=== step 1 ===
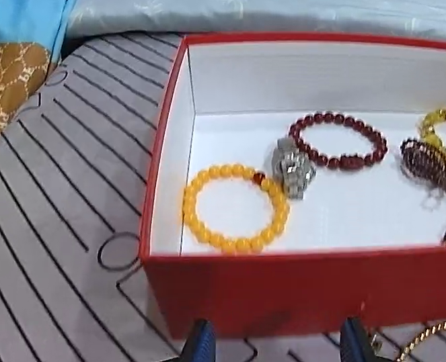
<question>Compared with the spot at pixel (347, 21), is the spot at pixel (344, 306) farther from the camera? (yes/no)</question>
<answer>no</answer>
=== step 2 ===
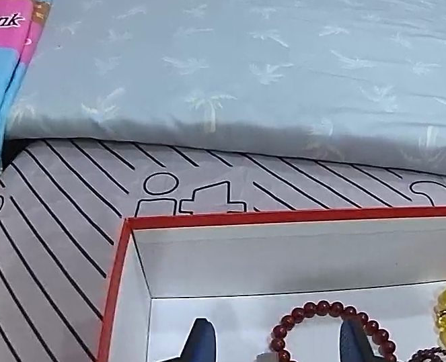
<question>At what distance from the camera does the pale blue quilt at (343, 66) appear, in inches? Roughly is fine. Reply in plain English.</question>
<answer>Estimated at 16 inches.</answer>
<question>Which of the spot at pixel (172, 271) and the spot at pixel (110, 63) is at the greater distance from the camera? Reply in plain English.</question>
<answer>Farther: the spot at pixel (110, 63)</answer>
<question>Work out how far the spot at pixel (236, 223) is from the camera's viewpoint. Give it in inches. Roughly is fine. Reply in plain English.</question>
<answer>The camera is 8 inches from the spot at pixel (236, 223).</answer>
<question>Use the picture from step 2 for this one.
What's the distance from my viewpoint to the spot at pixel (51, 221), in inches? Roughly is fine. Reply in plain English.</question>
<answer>Close to 11 inches.</answer>
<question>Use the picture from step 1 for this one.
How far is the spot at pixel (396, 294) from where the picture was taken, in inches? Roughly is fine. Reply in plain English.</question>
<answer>6 inches from the camera.</answer>
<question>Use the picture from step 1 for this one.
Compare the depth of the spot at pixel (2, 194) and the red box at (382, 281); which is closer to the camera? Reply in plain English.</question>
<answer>The red box at (382, 281) is nearer the lens.</answer>
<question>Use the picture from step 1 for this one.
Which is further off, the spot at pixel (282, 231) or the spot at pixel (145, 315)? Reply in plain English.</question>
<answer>It would be the spot at pixel (282, 231).</answer>
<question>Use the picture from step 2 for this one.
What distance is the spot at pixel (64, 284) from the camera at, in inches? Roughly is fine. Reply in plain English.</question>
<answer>The depth is 9 inches.</answer>
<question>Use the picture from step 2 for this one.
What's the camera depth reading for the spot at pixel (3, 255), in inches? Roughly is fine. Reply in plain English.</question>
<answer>It's 10 inches away.</answer>
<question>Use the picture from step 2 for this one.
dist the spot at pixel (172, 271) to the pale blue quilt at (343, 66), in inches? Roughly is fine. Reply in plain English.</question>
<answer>It comes to 11 inches.</answer>
